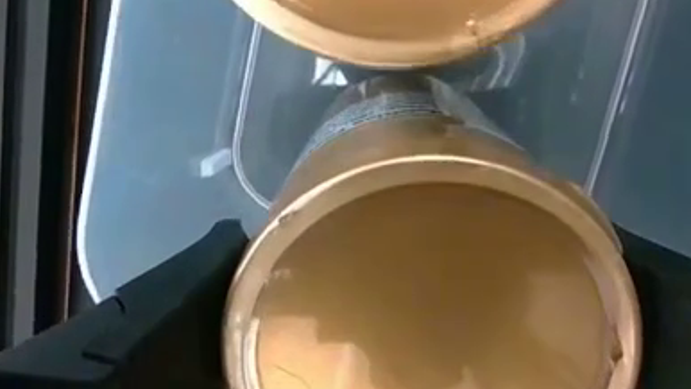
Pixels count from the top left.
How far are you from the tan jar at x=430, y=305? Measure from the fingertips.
Looks like 1.3 inches.
